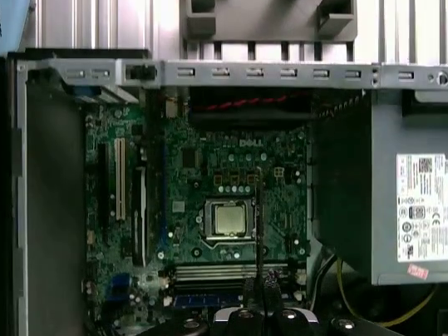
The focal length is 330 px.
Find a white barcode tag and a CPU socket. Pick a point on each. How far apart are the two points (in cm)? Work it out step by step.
White barcode tag: at (425, 229), depth ≈ 23.8 cm
CPU socket: at (228, 216), depth ≈ 36.4 cm
Offset across the image ≈ 14.7 cm
Depth offset = 36.4 - 23.8 = 12.6 cm
Distance = √(offset across the image² + depth offset²) = √(14.7² + 12.6²) = 19.4 cm
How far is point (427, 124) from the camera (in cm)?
23.7
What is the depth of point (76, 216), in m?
0.335
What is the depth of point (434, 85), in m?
0.224
